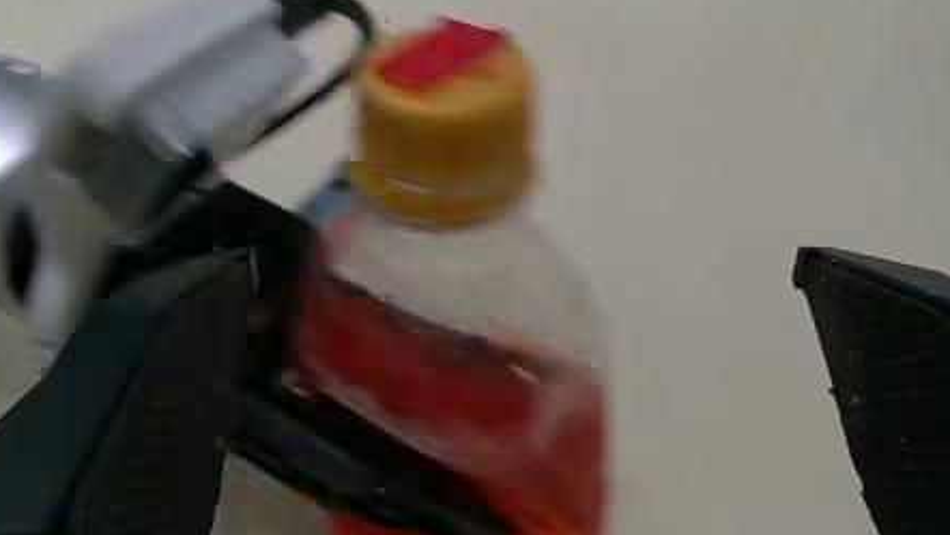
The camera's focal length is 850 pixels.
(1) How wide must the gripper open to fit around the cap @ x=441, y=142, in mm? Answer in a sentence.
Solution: The cap @ x=441, y=142 measures 28 mm across.
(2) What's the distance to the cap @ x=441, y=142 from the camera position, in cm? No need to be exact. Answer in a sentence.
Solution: From the viewpoint of this photo, the cap @ x=441, y=142 is 13 cm away.
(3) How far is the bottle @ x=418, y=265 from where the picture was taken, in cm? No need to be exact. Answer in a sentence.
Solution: Along the camera's viewing axis, the bottle @ x=418, y=265 is 15 cm out.
